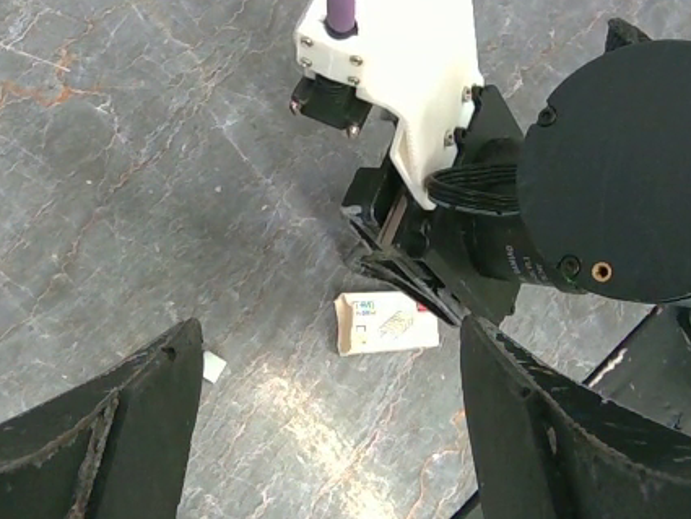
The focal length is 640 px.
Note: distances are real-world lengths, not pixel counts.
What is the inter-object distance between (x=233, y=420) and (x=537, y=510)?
0.24 m

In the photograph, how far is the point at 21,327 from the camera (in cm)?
28.3

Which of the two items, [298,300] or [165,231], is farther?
[298,300]

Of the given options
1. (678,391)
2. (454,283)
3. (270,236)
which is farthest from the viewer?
(678,391)

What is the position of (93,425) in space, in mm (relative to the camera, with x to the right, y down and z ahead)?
(-34, 23, 86)

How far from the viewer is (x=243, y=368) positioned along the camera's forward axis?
1.050ft

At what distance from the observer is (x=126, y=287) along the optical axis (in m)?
0.30

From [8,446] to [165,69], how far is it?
286 mm

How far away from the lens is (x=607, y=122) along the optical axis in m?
0.14

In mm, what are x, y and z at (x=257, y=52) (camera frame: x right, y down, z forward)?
(-49, -115, 352)

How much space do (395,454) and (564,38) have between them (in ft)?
1.02

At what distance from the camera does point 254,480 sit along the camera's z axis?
0.31m

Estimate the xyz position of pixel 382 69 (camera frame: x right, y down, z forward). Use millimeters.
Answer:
(11, -56, 188)

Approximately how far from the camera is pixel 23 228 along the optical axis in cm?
29.0

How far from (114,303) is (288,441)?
0.11 meters

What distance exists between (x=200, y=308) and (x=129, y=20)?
6.07 inches

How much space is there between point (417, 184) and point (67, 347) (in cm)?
17.9

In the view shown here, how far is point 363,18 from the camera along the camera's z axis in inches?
7.47

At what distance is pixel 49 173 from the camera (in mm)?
298

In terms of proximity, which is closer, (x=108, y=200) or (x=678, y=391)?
(x=108, y=200)

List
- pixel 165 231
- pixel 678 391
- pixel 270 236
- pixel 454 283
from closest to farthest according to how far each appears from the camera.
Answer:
pixel 454 283 → pixel 165 231 → pixel 270 236 → pixel 678 391

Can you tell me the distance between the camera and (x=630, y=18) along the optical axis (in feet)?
1.58

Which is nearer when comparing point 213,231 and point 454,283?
point 454,283
